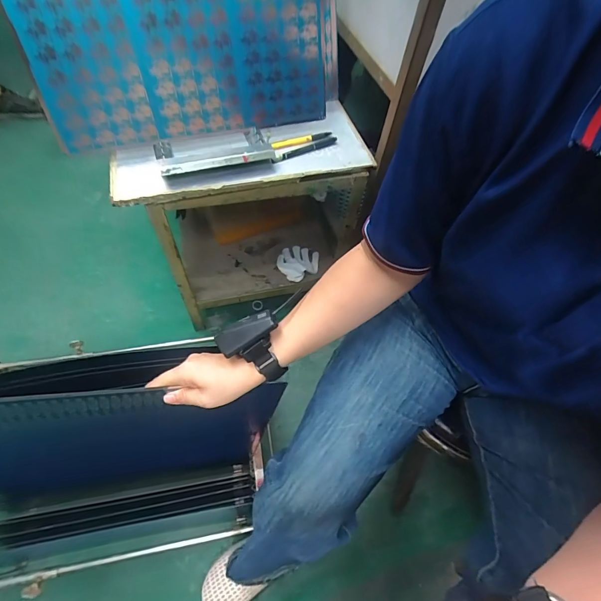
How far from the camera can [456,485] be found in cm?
85.2

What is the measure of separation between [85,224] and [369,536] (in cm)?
125.6

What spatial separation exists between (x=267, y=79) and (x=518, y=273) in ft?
1.874

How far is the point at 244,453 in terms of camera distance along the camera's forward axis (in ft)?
2.191

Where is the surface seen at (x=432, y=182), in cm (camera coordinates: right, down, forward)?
(10.1, -9.0, 27.1)

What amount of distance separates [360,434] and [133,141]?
0.594 metres

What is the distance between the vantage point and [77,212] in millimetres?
1229

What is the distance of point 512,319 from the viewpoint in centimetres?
28.9

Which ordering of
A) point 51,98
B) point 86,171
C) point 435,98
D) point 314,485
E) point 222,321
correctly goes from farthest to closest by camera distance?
point 86,171, point 222,321, point 51,98, point 314,485, point 435,98

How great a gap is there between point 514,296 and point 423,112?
0.152 meters

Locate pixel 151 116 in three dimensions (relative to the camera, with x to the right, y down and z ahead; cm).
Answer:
(-25.0, -30.9, 59.7)

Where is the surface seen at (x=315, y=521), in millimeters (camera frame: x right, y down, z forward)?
(18, 254, 410)

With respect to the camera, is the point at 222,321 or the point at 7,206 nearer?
the point at 222,321

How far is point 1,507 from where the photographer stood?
0.698 metres

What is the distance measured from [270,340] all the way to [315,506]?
19.4cm

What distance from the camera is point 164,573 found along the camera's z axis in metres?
0.731

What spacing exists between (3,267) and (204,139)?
0.928 meters

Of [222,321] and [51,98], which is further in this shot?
[222,321]

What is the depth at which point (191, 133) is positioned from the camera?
2.051ft

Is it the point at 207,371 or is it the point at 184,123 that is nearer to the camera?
the point at 207,371

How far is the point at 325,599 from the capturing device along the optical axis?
723 mm

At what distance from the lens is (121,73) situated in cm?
56.2

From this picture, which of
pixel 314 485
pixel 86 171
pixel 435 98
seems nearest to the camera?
pixel 435 98
